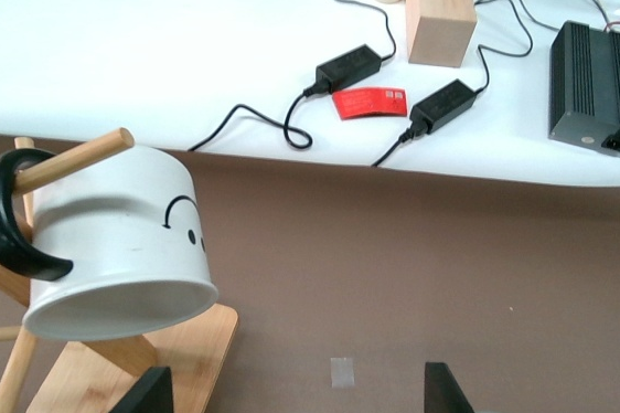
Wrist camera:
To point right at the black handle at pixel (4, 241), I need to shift 12.5 cm left and 4.9 cm up.
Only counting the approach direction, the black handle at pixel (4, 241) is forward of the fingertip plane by 1.7 cm.
